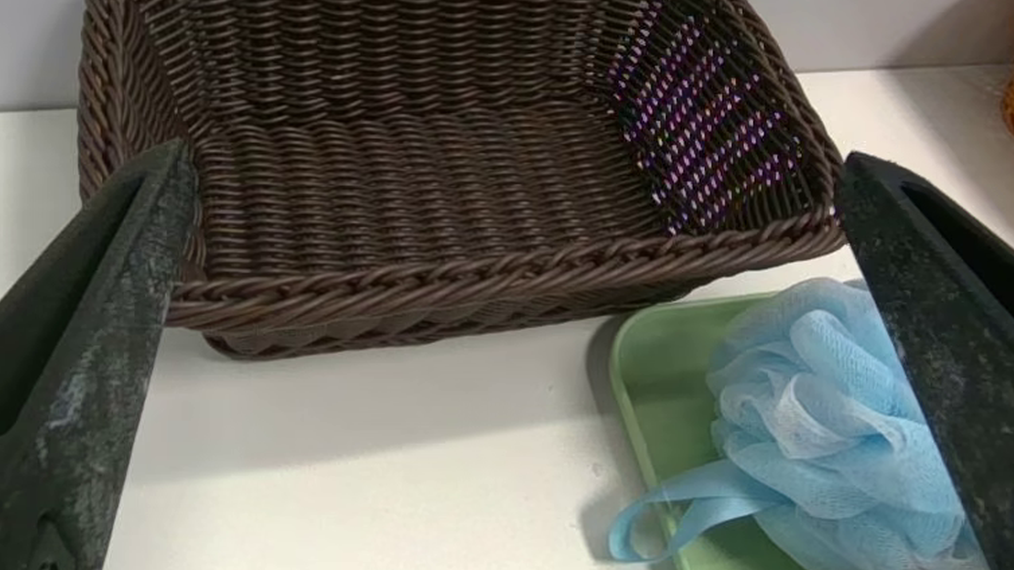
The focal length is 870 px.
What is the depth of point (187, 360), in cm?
37.2
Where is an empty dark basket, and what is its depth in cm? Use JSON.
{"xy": [447, 143], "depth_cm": 45.7}
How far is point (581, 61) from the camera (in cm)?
47.9
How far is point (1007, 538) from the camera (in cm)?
8.6
